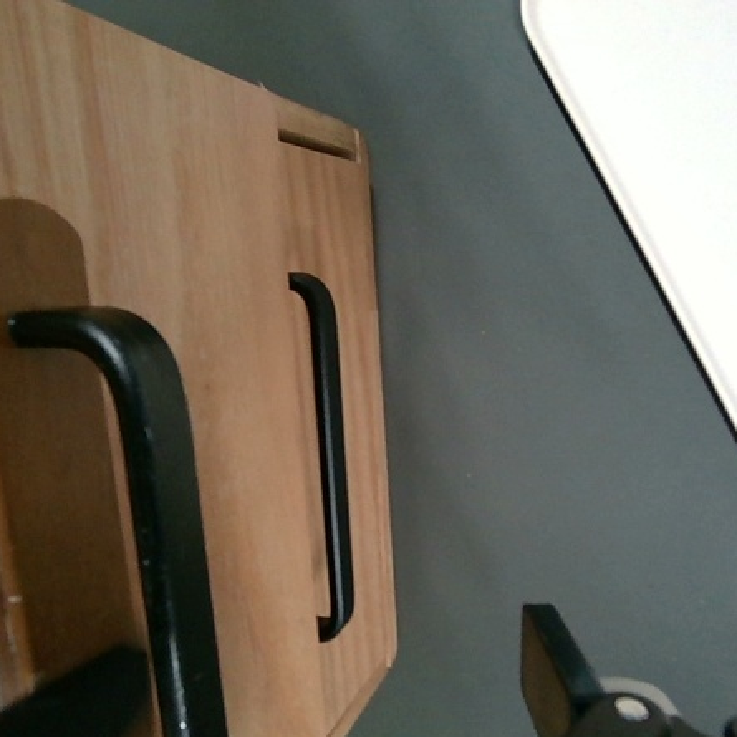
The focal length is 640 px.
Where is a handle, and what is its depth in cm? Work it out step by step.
Position in the image: (305, 285)
Edges: (310, 276), (340, 632)
Span in the image = √((340 - 310)² + (632 - 276)²) = 357 px
True span ≈ 16.1 cm
Distance from the camera = focal length · true span / span in the image = 640 · 16.1 / 357 = 28.9 cm
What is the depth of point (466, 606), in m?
0.415
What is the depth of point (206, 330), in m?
0.187
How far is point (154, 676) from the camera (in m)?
0.122
